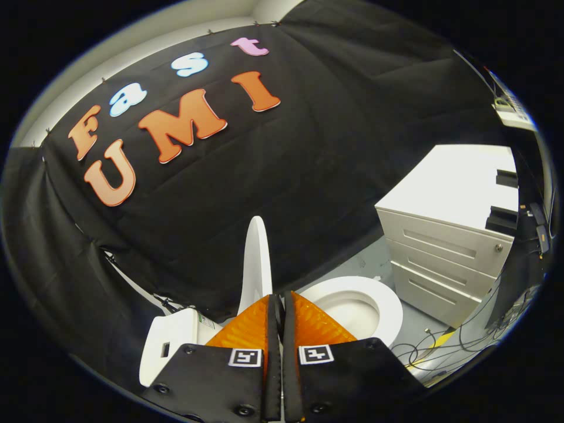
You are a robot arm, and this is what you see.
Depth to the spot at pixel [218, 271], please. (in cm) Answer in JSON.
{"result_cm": 117.8}
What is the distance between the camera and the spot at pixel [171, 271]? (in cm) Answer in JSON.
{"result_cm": 106.0}
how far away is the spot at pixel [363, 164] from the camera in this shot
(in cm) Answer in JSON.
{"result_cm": 124.0}
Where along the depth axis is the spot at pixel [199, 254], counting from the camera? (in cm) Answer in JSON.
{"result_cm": 109.5}
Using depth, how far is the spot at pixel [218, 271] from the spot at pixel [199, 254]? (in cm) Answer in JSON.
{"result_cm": 19.7}
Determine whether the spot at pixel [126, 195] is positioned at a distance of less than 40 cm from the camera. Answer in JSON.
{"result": false}
